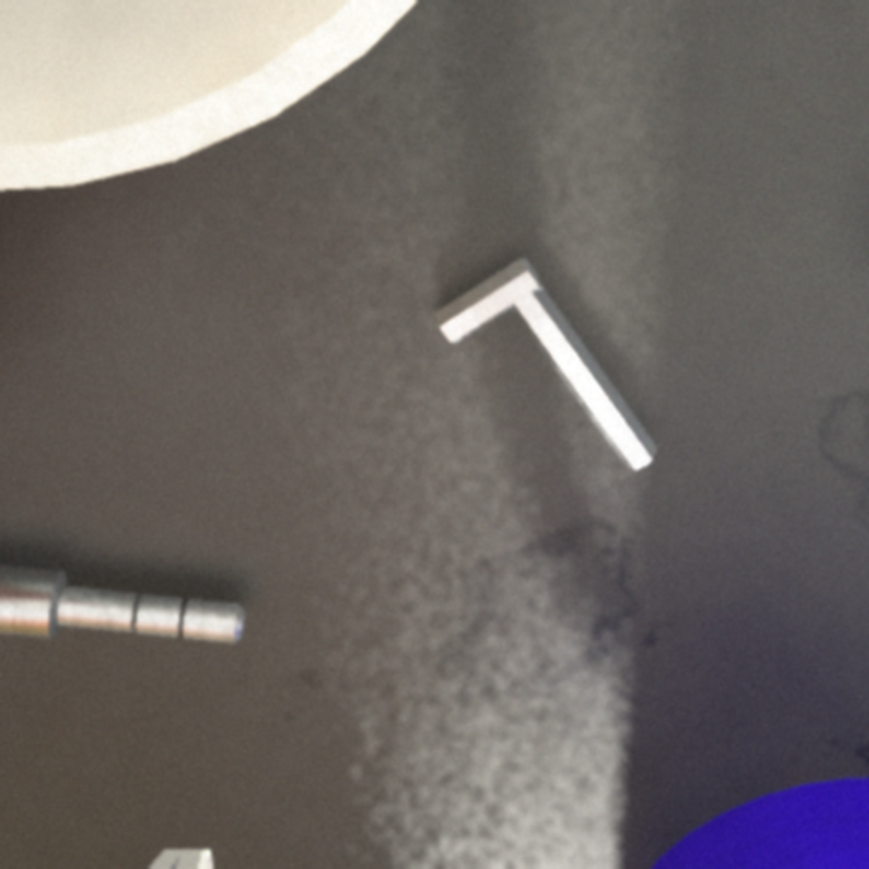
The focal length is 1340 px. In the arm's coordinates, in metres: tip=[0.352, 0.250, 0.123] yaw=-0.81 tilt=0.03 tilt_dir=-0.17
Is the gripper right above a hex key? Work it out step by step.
Hex key: at (556, 346)
Spot straight below the gripper: (591, 416)
Gap right in the picture ≈ -0.005 m
Gap up in the picture ≈ 0.015 m
Picture right, in the arm's axes = (cos(yaw), sin(yaw)) = (cos(-0.81), sin(-0.81)) = (0.689, -0.724)
Picture up, in the arm's axes = (-sin(yaw), cos(yaw)) = (0.724, 0.689)
Move = gap right × picture right + gap up × picture up = -0.005 × (0.689, -0.724) + 0.015 × (0.724, 0.689) = (0.007, 0.014) m
Target = tip + move = (0.352, 0.250) + (0.007, 0.014) = (0.359, 0.264) m
Distance to move = √(0.007² + 0.014²) = 0.016 m
Lined up (within 0.02 m)? 0.016 < 0.02, so yes
